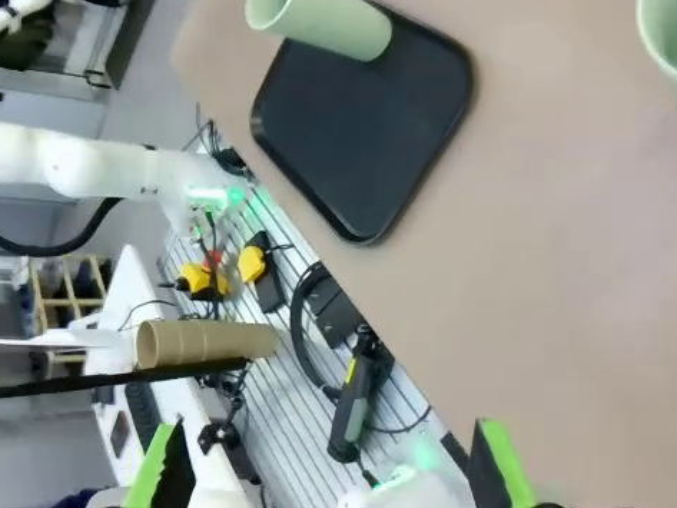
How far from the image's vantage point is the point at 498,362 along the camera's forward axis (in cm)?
47.3

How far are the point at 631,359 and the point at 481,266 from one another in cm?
17.2

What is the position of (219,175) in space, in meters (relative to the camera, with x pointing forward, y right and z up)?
(1.050, -0.244, 0.165)

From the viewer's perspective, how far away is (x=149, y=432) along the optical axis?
1178mm

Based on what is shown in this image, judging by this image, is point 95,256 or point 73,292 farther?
point 95,256

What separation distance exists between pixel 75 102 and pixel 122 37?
71.4cm

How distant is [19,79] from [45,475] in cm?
298.7

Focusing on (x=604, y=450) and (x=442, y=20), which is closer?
(x=604, y=450)

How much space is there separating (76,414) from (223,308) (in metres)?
2.351

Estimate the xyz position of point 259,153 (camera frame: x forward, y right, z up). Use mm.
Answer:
(768, -117, 152)

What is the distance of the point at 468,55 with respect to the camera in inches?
20.21

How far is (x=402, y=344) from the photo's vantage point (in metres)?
0.557

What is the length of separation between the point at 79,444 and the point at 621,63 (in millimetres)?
3177

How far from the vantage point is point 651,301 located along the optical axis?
373 mm

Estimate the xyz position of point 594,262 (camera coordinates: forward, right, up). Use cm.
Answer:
(41.3, 22.2, -0.4)

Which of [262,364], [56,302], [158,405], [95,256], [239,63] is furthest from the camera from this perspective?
[95,256]

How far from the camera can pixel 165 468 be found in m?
0.112

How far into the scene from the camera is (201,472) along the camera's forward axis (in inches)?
39.86

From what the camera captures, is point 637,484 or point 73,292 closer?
point 637,484

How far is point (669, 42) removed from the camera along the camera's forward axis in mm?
277

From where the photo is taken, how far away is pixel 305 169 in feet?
2.255

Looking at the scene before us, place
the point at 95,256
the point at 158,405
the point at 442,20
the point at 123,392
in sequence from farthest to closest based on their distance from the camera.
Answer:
the point at 95,256, the point at 123,392, the point at 158,405, the point at 442,20

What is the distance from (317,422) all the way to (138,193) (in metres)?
0.556
